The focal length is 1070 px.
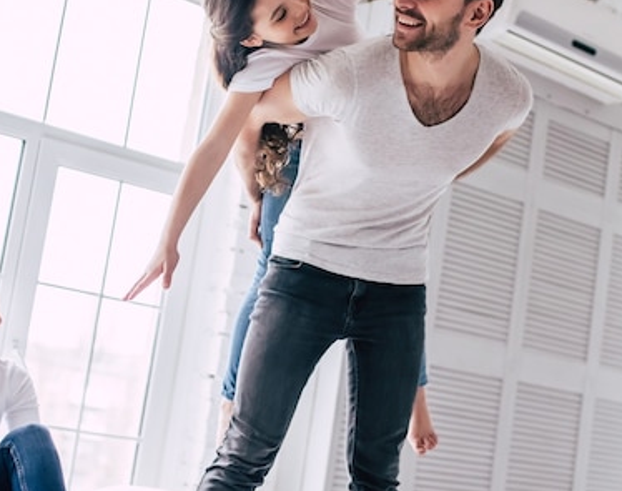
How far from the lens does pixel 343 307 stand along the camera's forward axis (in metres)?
2.10

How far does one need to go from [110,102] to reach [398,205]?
190 cm

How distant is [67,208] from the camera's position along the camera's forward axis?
3.64 m

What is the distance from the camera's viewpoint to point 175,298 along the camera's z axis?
3.89 metres

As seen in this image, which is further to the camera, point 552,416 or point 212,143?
point 552,416

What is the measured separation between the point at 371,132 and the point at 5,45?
6.32 ft

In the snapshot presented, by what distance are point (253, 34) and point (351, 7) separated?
1.04ft

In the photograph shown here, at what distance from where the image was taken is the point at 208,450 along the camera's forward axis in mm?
3699

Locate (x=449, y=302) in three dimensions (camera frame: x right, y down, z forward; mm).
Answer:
(546, 222, 4193)

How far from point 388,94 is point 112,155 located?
189 centimetres

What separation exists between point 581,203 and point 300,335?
2.88m

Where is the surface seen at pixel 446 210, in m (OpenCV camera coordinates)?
(0.53, -0.14, 4.19)

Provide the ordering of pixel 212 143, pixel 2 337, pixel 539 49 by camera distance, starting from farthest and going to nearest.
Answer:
pixel 539 49
pixel 2 337
pixel 212 143

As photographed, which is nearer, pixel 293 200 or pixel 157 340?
pixel 293 200

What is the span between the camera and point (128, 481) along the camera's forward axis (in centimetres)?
376

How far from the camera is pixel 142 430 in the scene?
12.4 ft

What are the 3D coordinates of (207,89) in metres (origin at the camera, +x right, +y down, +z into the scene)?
(-0.39, -0.58, 3.95)

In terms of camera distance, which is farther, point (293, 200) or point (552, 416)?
point (552, 416)

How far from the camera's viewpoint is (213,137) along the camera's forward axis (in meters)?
2.04

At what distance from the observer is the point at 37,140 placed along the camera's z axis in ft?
11.7

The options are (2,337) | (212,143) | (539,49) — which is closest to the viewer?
(212,143)

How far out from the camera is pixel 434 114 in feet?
6.77

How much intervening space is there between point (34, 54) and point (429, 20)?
199cm
